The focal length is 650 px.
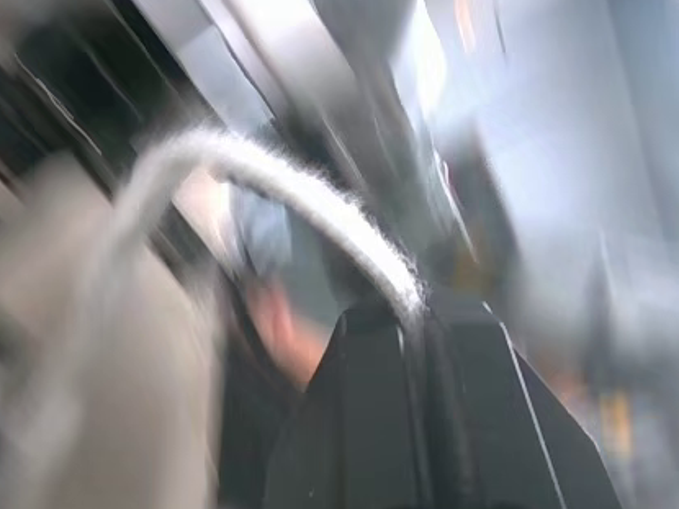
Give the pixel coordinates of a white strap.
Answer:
[301, 190]

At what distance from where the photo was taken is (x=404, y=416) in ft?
0.207

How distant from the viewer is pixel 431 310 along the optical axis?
76 millimetres

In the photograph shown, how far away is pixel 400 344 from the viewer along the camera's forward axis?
0.236 feet

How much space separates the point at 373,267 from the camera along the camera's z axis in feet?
0.261

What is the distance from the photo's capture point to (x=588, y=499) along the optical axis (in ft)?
0.189

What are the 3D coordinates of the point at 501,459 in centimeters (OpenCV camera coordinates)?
(1.5, 1.9, 5.9)

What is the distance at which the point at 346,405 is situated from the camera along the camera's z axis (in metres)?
0.064

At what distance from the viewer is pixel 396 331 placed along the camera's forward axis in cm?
7.4

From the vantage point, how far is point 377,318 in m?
0.076
